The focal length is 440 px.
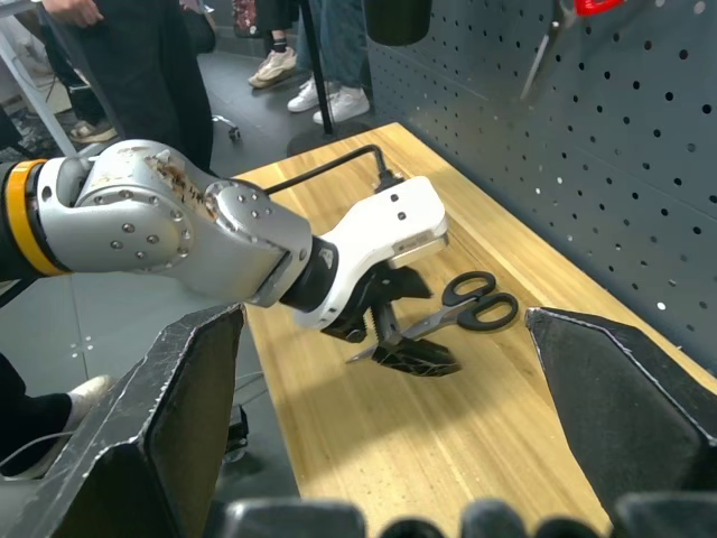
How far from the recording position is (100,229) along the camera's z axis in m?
0.217

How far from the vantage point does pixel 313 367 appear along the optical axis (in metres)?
0.363

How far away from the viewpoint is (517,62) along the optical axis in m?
0.391

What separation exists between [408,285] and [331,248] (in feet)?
0.220

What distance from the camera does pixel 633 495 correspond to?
0.230 feet

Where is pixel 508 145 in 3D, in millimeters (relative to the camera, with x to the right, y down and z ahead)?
(156, -125, 448)

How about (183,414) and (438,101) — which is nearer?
(183,414)

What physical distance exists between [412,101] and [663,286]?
1.302 feet

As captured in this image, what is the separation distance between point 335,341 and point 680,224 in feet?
0.881

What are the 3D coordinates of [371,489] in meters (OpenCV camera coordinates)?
(0.012, 0.144, 0.289)

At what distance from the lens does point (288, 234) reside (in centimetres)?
26.7

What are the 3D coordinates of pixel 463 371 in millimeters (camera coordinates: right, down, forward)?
(85, 80, 344)

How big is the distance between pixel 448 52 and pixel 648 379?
1.611ft

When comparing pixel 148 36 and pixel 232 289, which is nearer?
pixel 232 289

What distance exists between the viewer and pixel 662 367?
0.230 feet

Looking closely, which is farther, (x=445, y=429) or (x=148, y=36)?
(x=148, y=36)

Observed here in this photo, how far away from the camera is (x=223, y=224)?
0.242m

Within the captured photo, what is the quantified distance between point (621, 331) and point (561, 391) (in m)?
0.020

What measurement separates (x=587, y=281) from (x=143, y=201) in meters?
0.359

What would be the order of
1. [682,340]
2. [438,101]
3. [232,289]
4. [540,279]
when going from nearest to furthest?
[232,289] → [682,340] → [540,279] → [438,101]

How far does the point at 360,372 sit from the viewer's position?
1.164 ft

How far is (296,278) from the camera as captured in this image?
276 mm

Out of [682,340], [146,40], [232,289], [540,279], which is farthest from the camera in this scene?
[146,40]
